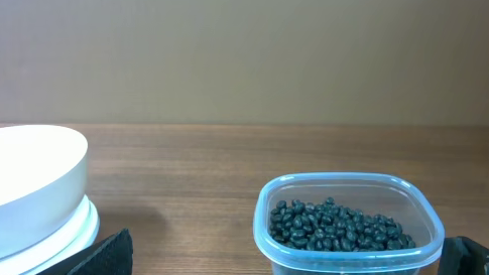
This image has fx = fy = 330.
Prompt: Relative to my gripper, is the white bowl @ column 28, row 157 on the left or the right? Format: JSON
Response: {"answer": "left"}

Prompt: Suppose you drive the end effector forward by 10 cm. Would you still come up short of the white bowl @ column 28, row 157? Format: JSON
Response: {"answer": true}

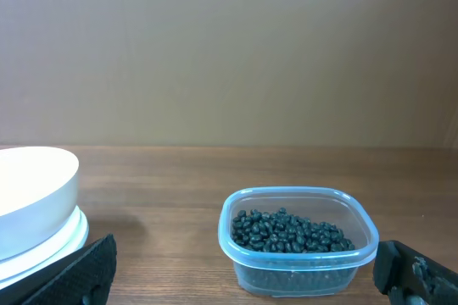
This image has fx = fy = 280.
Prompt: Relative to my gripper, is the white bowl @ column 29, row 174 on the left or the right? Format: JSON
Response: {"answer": "left"}

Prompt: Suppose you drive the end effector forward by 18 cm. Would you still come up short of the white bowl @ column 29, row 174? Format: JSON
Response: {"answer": true}

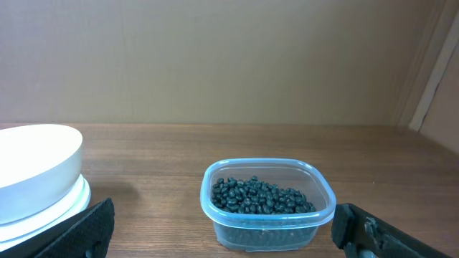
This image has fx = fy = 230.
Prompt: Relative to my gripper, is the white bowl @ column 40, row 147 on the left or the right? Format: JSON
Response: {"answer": "left"}

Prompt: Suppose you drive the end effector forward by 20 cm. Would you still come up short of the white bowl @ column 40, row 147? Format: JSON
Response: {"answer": true}

